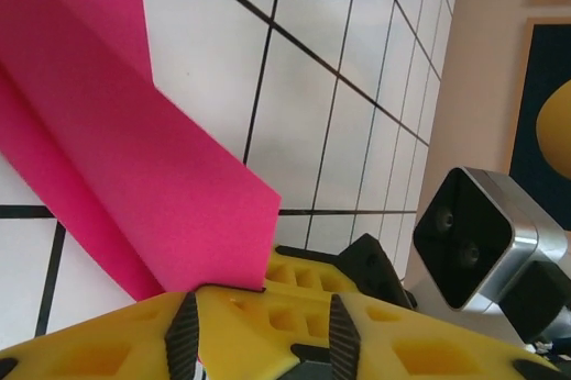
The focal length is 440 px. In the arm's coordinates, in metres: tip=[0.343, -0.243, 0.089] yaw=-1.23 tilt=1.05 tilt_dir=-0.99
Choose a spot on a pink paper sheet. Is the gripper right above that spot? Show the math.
Pink paper sheet: pixel (191, 211)
Where the gripper would land: (41, 233)
Error right in the image ≈ 0.021 m
Error up in the image ≈ 0.009 m
Image right, in the arm's axes = (cos(yaw), sin(yaw)) = (cos(-1.23), sin(-1.23)) = (0.334, -0.942)
Image up, in the arm's axes = (-sin(yaw), cos(yaw)) = (0.942, 0.334)
Move = error right × image right + error up × image up = 0.021 × (0.334, -0.942) + 0.009 × (0.942, 0.334) = (0.015, -0.017) m
Target = tip + move = (0.343, -0.243) + (0.015, -0.017) = (0.358, -0.260) m
Length of the move = √(0.015² + (-0.017)²) = 0.023 m
Lined up (within 0.02 m)? 0.023 ≥ 0.02, so no
